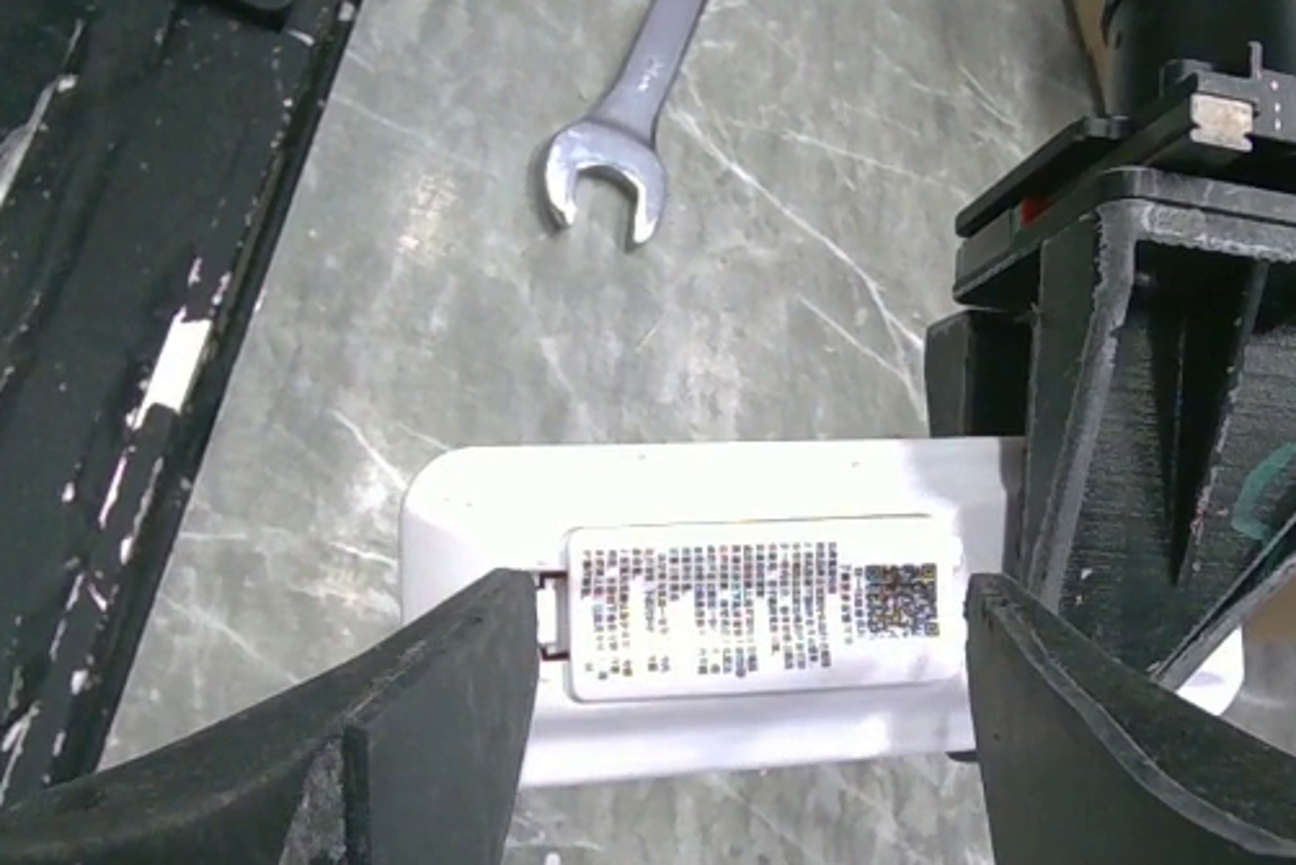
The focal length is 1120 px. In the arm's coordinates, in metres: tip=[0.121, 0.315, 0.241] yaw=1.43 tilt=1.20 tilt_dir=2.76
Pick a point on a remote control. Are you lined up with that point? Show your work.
Remote control: pixel (708, 491)
Where the gripper would land, going straight down: (723, 603)
Offset right in the picture ≈ -0.001 m
Offset up in the picture ≈ 0.016 m
Picture right, in the arm's axes = (cos(yaw), sin(yaw)) = (cos(1.43), sin(1.43)) = (0.140, 0.990)
Picture up, in the arm's axes = (-sin(yaw), cos(yaw)) = (-0.990, 0.140)
Move = offset right * picture right + offset up * picture up = -0.001 * (0.140, 0.990) + 0.016 * (-0.990, 0.140) = (-0.016, 0.001) m
Goal = tip + move = (0.121, 0.315) + (-0.016, 0.001) = (0.105, 0.316) m
Length of the move = sqrt((-0.016)^2 + 0.001^2) = 0.016 m
Lined up (within 0.02 m)? 0.016 < 0.02, so yes
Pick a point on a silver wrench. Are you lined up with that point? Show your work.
Silver wrench: pixel (669, 52)
Where the gripper would land, going straight down: (723, 603)
Offset right in the picture ≈ 0.084 m (measured parallel to the ground, though from here the point appears left of the landing spot)
Offset up in the picture ≈ 0.248 m
Picture right, in the arm's axes = (cos(yaw), sin(yaw)) = (cos(1.43), sin(1.43)) = (0.140, 0.990)
Picture up, in the arm's axes = (-sin(yaw), cos(yaw)) = (-0.990, 0.140)
Move = offset right * picture right + offset up * picture up = 0.084 * (0.140, 0.990) + 0.248 * (-0.990, 0.140) = (-0.234, 0.118) m
Goal = tip + move = (0.121, 0.315) + (-0.234, 0.118) = (-0.113, 0.433) m
Length of the move = sqrt((-0.234)^2 + 0.118^2) = 0.262 m
Lined up (within 0.02 m)? 0.262 >= 0.02, so no
